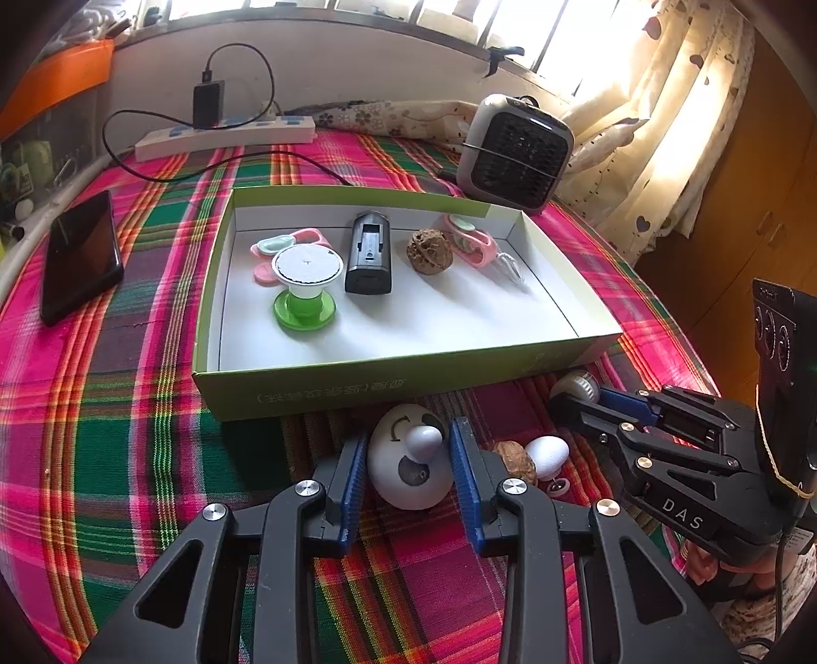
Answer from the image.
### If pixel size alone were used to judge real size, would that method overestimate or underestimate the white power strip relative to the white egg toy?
underestimate

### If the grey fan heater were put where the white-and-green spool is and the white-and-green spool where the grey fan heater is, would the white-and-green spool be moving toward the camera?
no

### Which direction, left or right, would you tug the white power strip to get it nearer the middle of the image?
right

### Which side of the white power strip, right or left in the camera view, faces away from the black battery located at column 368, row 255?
left

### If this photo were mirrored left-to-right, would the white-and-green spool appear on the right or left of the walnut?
right

